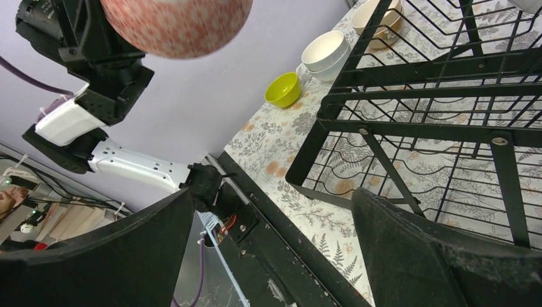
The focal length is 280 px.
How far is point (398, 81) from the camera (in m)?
0.542
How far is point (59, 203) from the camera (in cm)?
77.8
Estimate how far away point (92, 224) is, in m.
0.835
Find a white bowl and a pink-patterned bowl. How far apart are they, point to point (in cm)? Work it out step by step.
White bowl: at (324, 50), depth ≈ 69.5 cm
Pink-patterned bowl: at (178, 29), depth ≈ 18.0 cm
Gap in the image plane ≈ 26.4 cm
Depth gap = 69.5 - 18.0 = 51.5 cm
Distance = √(gap in the image plane² + depth gap²) = √(26.4² + 51.5²) = 57.9 cm
